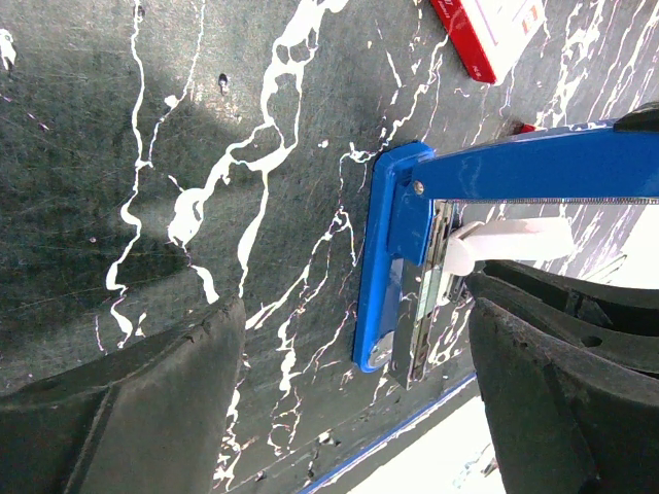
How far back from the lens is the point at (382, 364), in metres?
0.288 m
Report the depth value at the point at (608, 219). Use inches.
21.3 in
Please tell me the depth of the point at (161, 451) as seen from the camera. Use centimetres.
9.0 cm
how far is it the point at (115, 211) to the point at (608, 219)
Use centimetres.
58.4 cm
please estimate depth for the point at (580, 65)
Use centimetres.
27.6 cm
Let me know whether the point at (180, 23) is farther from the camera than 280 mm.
No
